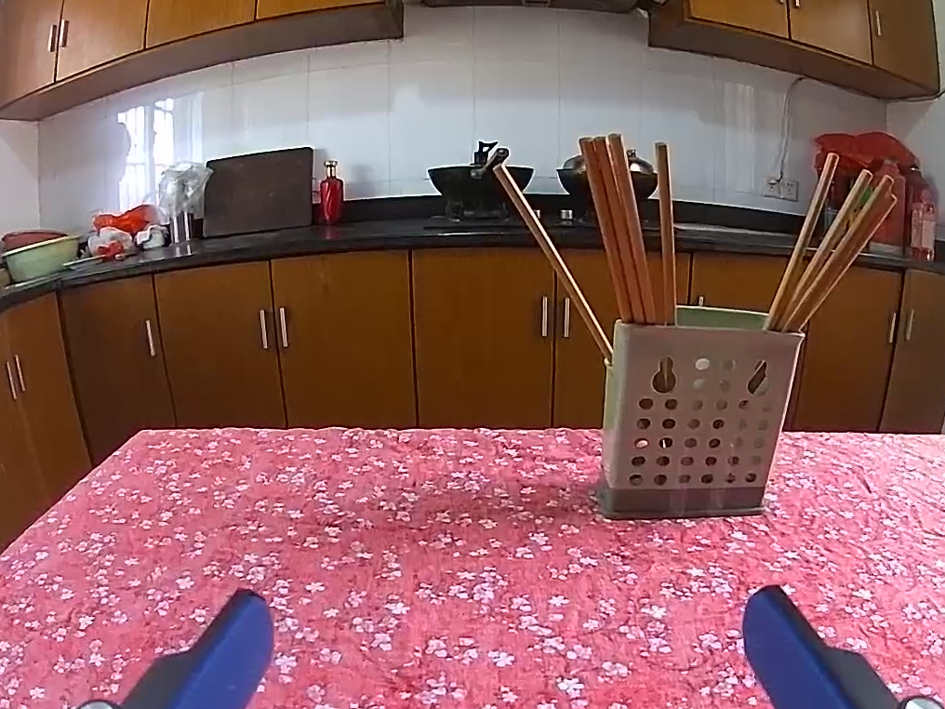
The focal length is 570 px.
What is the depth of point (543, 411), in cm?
161.0
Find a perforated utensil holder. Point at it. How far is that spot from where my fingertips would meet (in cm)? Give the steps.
Where the fingertips would meet: at (509, 587), depth ~ 13.1 cm
Perforated utensil holder: at (700, 390), depth ~ 36.7 cm
Ahead = object depth - fingertip depth = 36.7 - 13.1 = 23.6 cm
Right of the fingertips ~ 12.7 cm
Down from the fingertips ~ -6.6 cm
Straight-line distance = sqrt(ahead**2 + right**2 + down**2) = sqrt(23.6**2 + 12.7**2 + (-6.6)**2) = 27.6 cm
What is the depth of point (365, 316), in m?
1.46
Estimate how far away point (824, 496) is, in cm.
43.2
